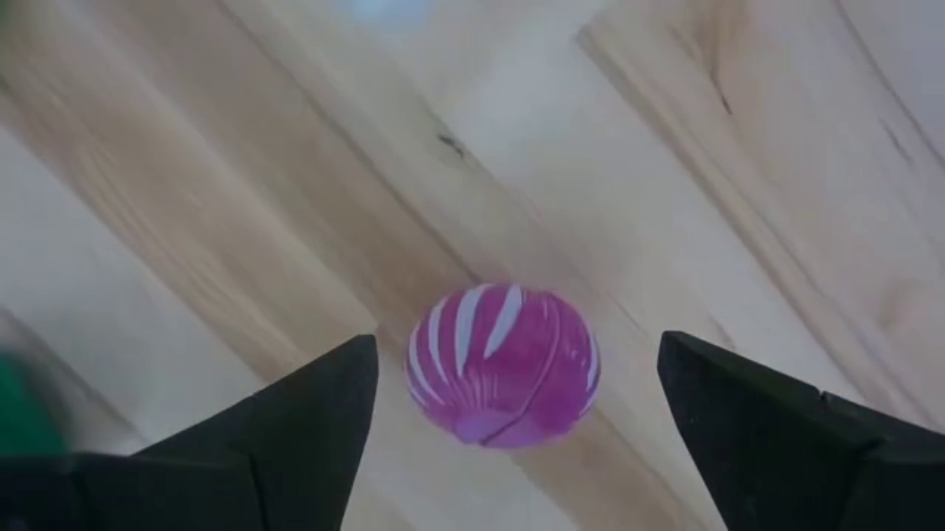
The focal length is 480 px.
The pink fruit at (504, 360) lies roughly 12 mm from the fingertips.
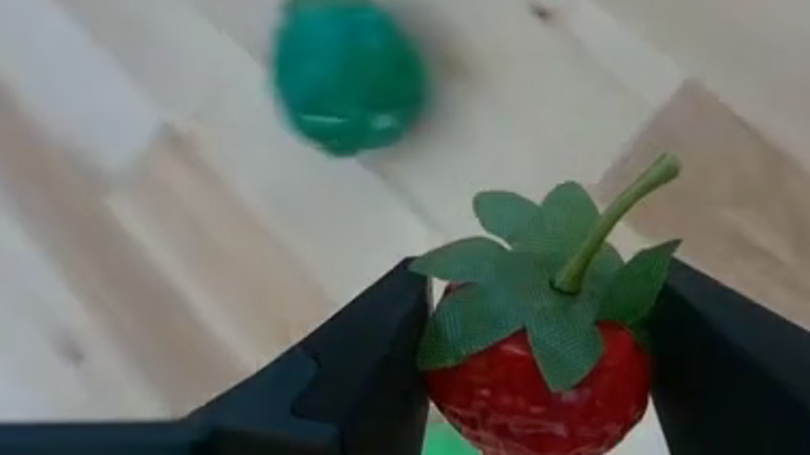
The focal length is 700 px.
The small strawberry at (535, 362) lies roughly 24 mm from the fingertips.
